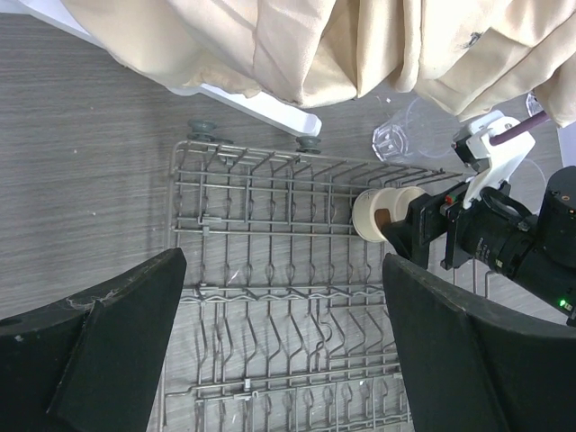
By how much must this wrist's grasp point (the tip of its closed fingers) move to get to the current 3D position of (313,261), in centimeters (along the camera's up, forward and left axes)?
(-4.4, 33.5, -3.7)

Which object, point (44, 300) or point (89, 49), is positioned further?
point (89, 49)

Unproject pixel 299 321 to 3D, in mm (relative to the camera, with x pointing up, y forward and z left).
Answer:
(-140, 471, -15)

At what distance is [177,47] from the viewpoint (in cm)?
27.8

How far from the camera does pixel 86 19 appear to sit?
0.898 feet

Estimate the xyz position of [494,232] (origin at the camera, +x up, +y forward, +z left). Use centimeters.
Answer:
(-1.4, 30.9, -18.3)

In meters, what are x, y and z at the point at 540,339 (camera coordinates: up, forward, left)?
(-0.021, 0.058, -0.042)

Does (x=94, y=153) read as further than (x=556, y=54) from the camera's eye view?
Yes

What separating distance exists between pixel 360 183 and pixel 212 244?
230mm

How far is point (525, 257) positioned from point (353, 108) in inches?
12.62

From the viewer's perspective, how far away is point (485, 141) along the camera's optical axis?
277mm

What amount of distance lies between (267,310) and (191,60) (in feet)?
1.00

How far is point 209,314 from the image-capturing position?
43.0cm

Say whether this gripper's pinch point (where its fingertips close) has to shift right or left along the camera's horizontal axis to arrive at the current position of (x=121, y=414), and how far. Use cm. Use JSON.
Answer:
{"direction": "left", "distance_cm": 4.2}

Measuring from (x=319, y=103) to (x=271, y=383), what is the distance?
399mm

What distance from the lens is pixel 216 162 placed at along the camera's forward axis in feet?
1.46

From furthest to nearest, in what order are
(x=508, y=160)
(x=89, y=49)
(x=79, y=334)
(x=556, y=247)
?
(x=89, y=49) > (x=508, y=160) > (x=556, y=247) > (x=79, y=334)

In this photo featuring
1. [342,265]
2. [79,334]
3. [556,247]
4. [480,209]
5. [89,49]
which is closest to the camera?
[79,334]

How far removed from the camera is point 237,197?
452 millimetres

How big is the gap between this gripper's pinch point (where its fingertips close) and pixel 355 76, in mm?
106

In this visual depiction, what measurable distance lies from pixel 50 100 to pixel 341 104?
0.37m

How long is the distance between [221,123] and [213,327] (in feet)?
0.84

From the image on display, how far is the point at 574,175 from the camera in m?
0.24

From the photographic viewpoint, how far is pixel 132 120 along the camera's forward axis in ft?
1.36

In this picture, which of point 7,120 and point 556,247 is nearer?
point 556,247

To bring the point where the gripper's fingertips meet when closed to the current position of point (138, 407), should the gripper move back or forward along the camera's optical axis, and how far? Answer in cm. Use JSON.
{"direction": "back", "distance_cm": 4.6}

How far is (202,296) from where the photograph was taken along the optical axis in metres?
0.43
